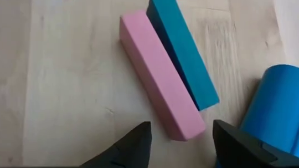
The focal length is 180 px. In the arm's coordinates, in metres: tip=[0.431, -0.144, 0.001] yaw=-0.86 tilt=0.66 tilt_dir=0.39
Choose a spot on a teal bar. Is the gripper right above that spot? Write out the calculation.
Teal bar: at (181, 49)
Spot straight below the gripper: (180, 127)
Offset right in the image: about -0.007 m
Offset up in the image: about 0.040 m
Image right, in the arm's axes = (cos(yaw), sin(yaw)) = (cos(-0.86), sin(-0.86)) = (0.652, -0.758)
Image up, in the arm's axes = (-sin(yaw), cos(yaw)) = (0.758, 0.652)
Move = offset right * image right + offset up * image up = -0.007 * (0.652, -0.758) + 0.040 * (0.758, 0.652) = (0.026, 0.031) m
Target = tip + move = (0.431, -0.144) + (0.026, 0.031) = (0.457, -0.113) m
Distance to move = sqrt(0.026^2 + 0.031^2) = 0.040 m
Lined up (within 0.02 m)? 0.040 >= 0.02, so no
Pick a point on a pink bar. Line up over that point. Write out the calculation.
Pink bar: at (159, 80)
Spot straight below the gripper: (180, 127)
Offset right in the image: about -0.018 m
Offset up in the image: about 0.022 m
Image right, in the arm's axes = (cos(yaw), sin(yaw)) = (cos(-0.86), sin(-0.86)) = (0.652, -0.758)
Image up, in the arm's axes = (-sin(yaw), cos(yaw)) = (0.758, 0.652)
Move = offset right * image right + offset up * image up = -0.018 * (0.652, -0.758) + 0.022 * (0.758, 0.652) = (0.005, 0.028) m
Target = tip + move = (0.431, -0.144) + (0.005, 0.028) = (0.436, -0.116) m
Distance to move = sqrt(0.005^2 + 0.028^2) = 0.028 m
Lined up before moving (within 0.02 m)? 0.028 >= 0.02, so no
